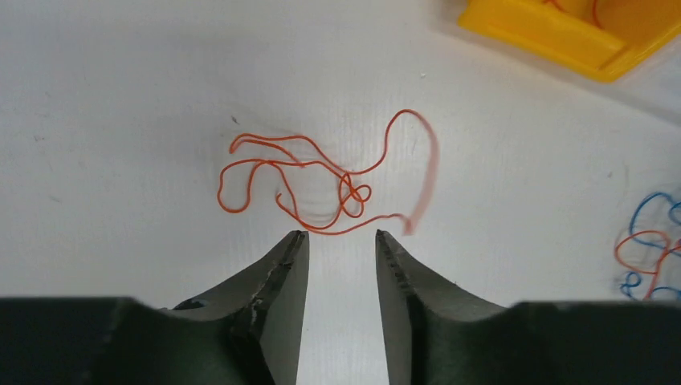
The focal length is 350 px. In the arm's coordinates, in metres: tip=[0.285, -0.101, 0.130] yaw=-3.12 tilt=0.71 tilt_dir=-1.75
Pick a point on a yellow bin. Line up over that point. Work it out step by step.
Yellow bin: pixel (597, 35)
Where the gripper would land: (319, 193)
Offset right in the image ≈ 0.166 m
Offset up in the image ≈ 0.102 m
Image right, in the arm's axes = (cos(yaw), sin(yaw)) = (cos(-3.12), sin(-3.12)) = (-1.000, -0.022)
Image up, in the arm's axes = (-sin(yaw), cos(yaw)) = (0.022, -1.000)
Move = offset right × image right + offset up × image up = 0.166 × (-1.000, -0.022) + 0.102 × (0.022, -1.000) = (-0.164, -0.106) m
Target = tip + move = (0.285, -0.101) + (-0.164, -0.106) = (0.121, -0.207) m
Length of the move = √((-0.164)² + (-0.106)²) = 0.195 m
Lined up before moving (within 0.02 m)? 0.195 ≥ 0.02, so no
